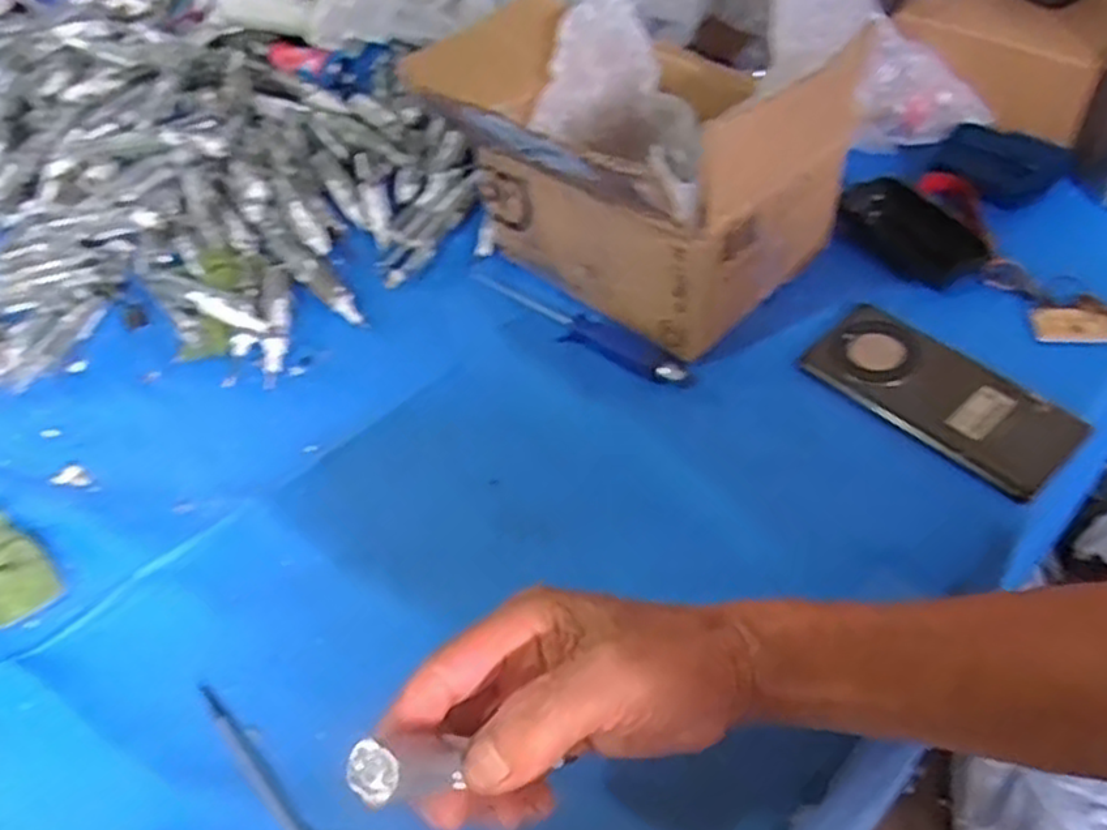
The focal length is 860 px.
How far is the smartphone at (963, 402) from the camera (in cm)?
53.2
